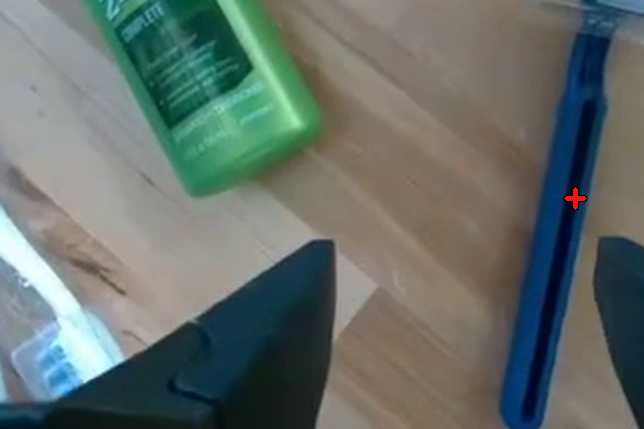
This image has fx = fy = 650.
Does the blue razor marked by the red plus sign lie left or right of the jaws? Right
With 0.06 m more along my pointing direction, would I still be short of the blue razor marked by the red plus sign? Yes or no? No
